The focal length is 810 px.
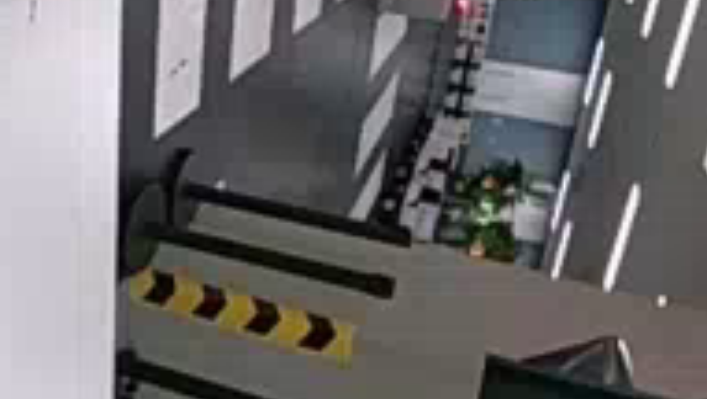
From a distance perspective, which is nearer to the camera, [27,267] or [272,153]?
[27,267]

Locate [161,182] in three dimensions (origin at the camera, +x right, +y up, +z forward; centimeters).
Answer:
(-70.4, 6.0, 285.7)

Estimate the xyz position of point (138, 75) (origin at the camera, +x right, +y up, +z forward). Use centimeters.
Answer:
(-68.3, 39.4, 246.2)

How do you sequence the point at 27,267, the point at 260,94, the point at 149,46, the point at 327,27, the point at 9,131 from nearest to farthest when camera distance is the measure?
1. the point at 9,131
2. the point at 27,267
3. the point at 149,46
4. the point at 260,94
5. the point at 327,27

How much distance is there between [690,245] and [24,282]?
657.1 cm

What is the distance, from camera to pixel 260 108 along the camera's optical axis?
156.25 inches

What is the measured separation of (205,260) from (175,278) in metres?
0.188

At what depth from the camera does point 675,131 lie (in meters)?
7.883

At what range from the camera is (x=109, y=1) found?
2.150ft

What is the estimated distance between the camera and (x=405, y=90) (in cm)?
994.1

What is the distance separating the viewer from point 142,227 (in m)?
2.684

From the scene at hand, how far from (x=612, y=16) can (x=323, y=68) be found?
9764mm

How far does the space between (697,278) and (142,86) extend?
15.954ft

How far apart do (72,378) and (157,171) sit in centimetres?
212.6

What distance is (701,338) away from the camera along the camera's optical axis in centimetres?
302.1

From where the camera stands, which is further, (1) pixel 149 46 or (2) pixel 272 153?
(2) pixel 272 153

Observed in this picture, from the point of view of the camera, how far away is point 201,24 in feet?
9.552

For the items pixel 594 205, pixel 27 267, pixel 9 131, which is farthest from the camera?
pixel 594 205

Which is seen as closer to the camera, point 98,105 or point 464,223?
point 98,105

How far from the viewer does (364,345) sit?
2.703 metres

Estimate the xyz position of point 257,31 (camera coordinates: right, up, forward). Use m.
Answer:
(-0.441, 0.762, 3.574)

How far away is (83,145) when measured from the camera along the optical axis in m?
0.669

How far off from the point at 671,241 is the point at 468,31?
8.475 meters
